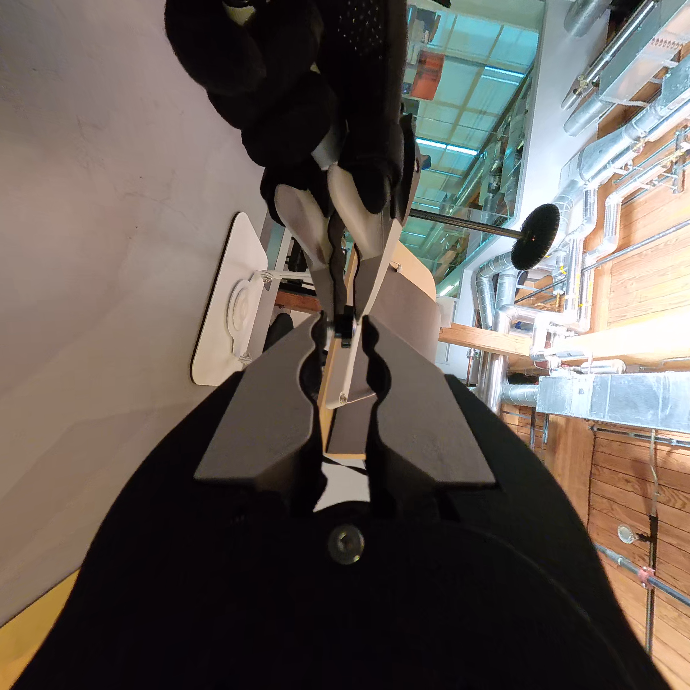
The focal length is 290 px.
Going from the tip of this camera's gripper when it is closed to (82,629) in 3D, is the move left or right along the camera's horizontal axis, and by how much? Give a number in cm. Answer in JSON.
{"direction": "left", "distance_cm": 3.9}

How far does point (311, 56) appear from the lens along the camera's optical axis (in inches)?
4.83

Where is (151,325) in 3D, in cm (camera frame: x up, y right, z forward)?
(1.7, -16.4, 24.5)

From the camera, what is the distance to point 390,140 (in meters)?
0.146

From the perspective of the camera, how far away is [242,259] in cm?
39.8

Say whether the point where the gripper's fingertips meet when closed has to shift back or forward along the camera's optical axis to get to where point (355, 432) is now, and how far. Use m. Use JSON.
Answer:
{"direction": "forward", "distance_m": 0.242}

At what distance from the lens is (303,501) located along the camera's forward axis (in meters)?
0.337

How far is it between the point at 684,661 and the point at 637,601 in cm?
34.1

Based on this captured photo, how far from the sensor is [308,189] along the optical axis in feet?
0.559

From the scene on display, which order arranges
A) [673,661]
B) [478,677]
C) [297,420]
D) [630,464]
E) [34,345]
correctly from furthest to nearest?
[630,464], [673,661], [34,345], [297,420], [478,677]

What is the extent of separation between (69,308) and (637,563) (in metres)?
3.652

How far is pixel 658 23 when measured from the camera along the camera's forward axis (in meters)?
2.278

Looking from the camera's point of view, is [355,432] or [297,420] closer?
[297,420]

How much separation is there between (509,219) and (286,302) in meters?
2.845

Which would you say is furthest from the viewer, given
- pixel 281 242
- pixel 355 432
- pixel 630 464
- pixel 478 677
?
pixel 630 464

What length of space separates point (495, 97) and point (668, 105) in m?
3.287

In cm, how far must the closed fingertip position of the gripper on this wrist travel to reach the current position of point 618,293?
393.8

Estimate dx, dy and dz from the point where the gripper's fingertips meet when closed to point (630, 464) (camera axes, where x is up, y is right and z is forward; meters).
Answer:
(-1.032, 2.434, 2.319)

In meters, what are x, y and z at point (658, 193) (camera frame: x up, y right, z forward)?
(1.431, 2.958, 2.734)

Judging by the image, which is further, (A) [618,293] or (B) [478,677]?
(A) [618,293]

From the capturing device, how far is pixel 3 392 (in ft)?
0.478

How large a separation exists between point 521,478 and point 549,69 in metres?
5.193

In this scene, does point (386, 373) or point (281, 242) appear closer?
point (386, 373)

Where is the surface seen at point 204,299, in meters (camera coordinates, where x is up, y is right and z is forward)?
(0.051, -0.158, 0.325)

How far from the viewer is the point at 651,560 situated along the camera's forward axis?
6.988ft

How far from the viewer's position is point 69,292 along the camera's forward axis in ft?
0.555

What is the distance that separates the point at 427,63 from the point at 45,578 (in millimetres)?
5960
